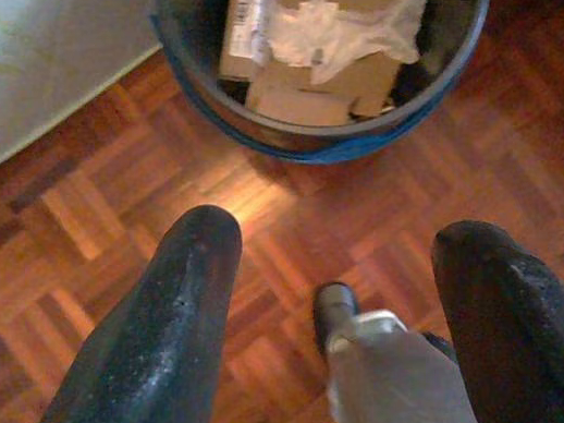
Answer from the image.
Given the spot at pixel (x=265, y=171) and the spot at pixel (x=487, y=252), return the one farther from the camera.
the spot at pixel (x=265, y=171)
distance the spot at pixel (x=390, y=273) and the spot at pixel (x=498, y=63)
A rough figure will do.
353 mm
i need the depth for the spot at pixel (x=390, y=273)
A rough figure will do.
643 mm
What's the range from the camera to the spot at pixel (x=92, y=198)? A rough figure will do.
680 mm
